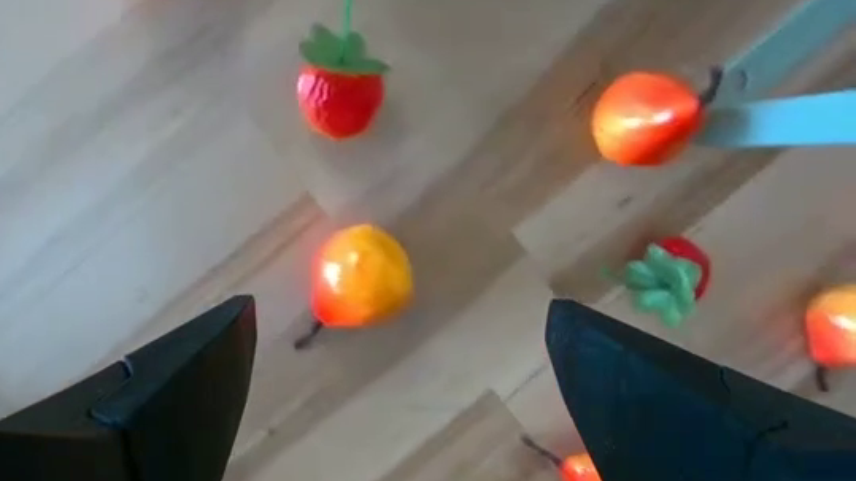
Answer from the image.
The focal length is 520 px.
Q1. Determine whether the strawberry near (340, 94) is within 0.04 m of the end-effector fingertips.
A1. Nope

Q2. State the lateral offset of the orange-yellow fruit near (359, 275) with respect to the gripper tips. Measure in meters.
A2. That's 0.008 m left.

